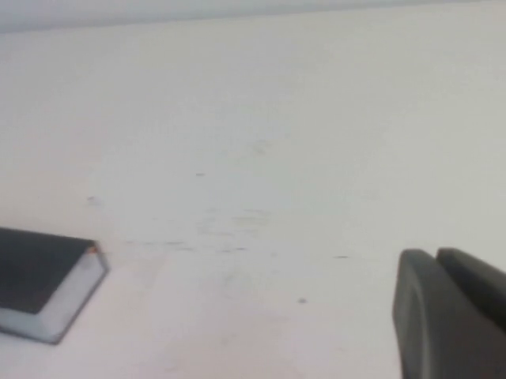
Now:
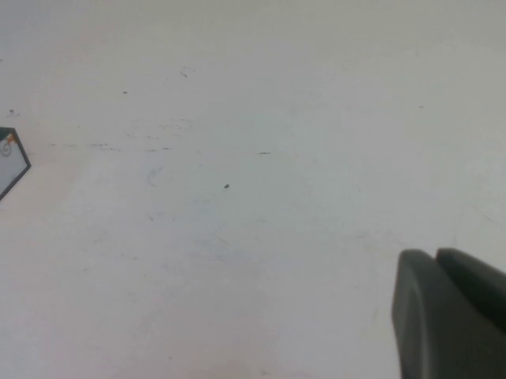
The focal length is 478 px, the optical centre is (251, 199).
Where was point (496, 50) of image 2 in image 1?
out of view
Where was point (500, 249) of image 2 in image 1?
out of view
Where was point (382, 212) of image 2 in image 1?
hidden
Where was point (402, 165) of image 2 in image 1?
hidden
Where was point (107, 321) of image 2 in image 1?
out of view
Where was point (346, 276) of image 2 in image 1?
out of view
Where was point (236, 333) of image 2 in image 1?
out of view
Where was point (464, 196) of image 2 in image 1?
out of view
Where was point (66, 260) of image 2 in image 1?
out of view
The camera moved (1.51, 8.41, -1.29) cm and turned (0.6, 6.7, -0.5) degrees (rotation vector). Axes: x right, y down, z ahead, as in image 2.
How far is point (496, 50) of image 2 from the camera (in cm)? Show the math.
In image 1: out of view, so can't triangulate
Estimated depth ≈ 48.8 cm
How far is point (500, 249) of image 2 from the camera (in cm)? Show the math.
In image 1: out of view, so can't triangulate
Estimated depth ≈ 30.7 cm
